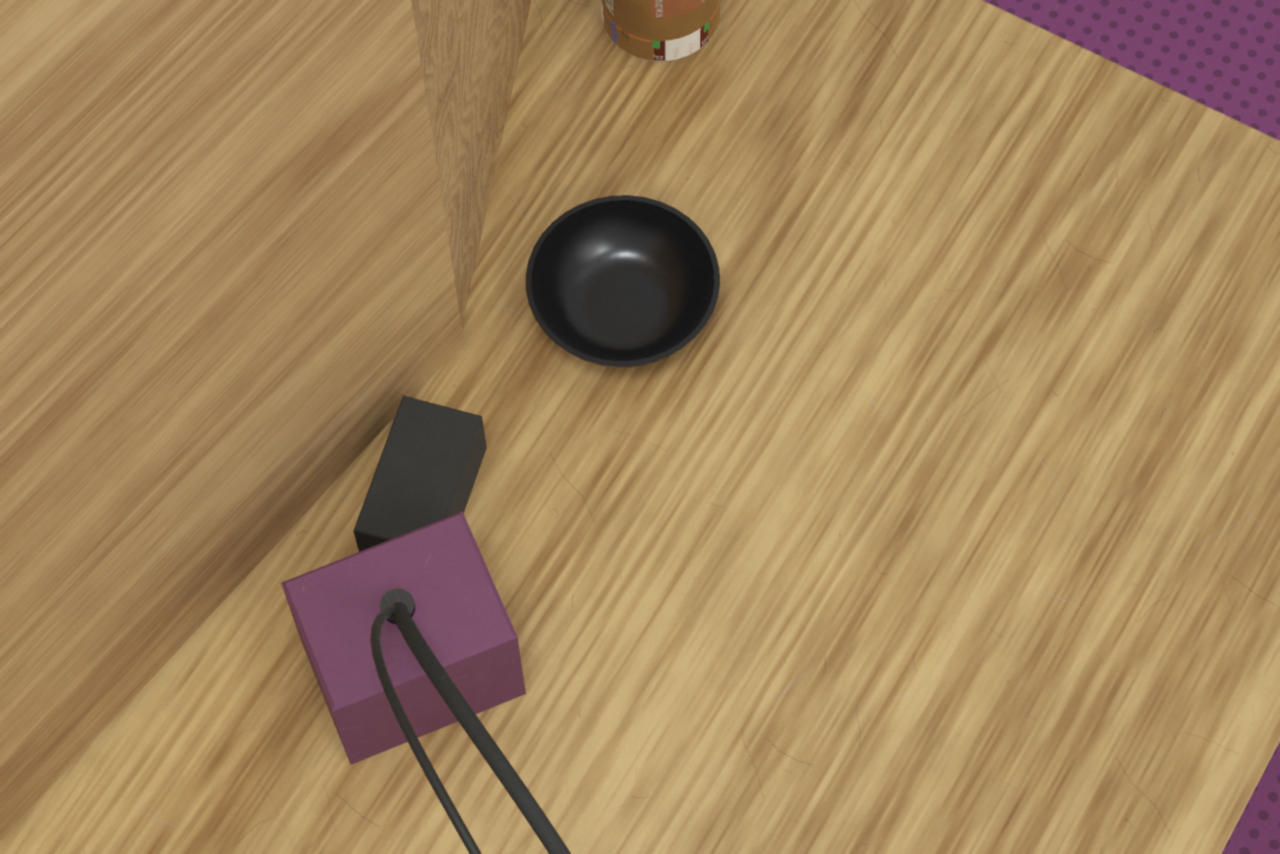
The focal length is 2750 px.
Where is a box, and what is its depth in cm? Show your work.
Position in the image: (421, 471)
Edges: (377, 468), (467, 501)
Apparent span = √((467 − 377)² + (501 − 468)²) = 96 px
Real span ≈ 4.8 cm
Depth = focal length × real span ÷ apparent span = 2750 × 4.8 ÷ 96 = 137.5 cm
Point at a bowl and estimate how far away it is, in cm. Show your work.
Position in the image: (622, 281)
Edges: (526, 281), (719, 281)
Apparent span = 719 − 526 = 193 px
Real span ≈ 10.0 cm
Depth = focal length × real span ÷ apparent span = 2750 × 10.0 ÷ 193 = 142.5 cm
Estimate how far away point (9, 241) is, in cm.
100.3
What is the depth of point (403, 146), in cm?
123.3
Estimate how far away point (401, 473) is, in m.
1.364
